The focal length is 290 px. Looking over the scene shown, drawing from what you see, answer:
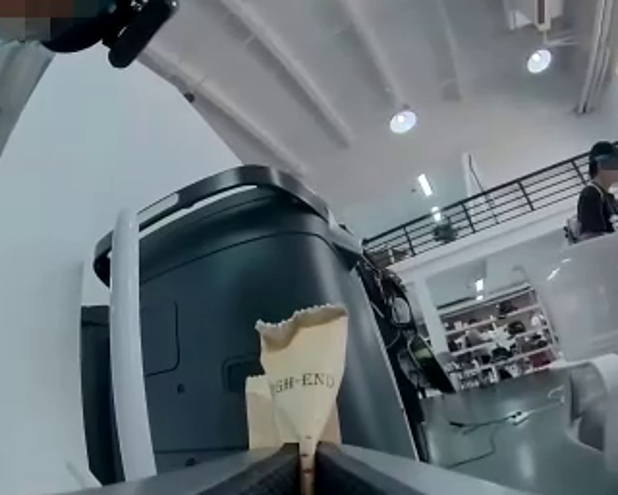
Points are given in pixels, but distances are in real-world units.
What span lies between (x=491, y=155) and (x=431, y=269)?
2.478m

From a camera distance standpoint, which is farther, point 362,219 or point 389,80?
point 362,219

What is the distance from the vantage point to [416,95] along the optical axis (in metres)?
5.196

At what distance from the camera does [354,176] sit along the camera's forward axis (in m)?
6.210

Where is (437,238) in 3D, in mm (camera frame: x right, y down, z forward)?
(2416, -214, 5292)

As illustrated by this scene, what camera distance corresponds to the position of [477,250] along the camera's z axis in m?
4.678

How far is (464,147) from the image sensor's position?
5.218 m

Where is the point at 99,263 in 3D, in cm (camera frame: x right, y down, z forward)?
(-43.9, 2.0, 53.7)

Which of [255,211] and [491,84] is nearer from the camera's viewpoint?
[255,211]

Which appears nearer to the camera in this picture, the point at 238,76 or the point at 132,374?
the point at 132,374

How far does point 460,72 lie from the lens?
15.387 ft

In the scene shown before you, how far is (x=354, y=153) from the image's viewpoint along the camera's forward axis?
19.993 ft

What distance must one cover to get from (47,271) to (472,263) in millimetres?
5503

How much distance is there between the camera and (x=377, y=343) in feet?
1.572

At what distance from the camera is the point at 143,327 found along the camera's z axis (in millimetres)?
476

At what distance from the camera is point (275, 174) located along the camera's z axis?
48.1 centimetres

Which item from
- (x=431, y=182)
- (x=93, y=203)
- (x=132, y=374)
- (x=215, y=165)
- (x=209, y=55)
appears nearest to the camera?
(x=132, y=374)

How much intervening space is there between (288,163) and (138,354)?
21.197 ft

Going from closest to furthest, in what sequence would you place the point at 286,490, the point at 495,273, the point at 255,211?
1. the point at 286,490
2. the point at 255,211
3. the point at 495,273

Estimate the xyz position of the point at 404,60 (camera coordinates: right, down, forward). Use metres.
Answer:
(1.600, -3.241, 4.623)

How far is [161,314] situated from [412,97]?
6037 millimetres

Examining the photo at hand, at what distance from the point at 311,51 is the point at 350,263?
5117 millimetres

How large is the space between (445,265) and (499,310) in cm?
124.9
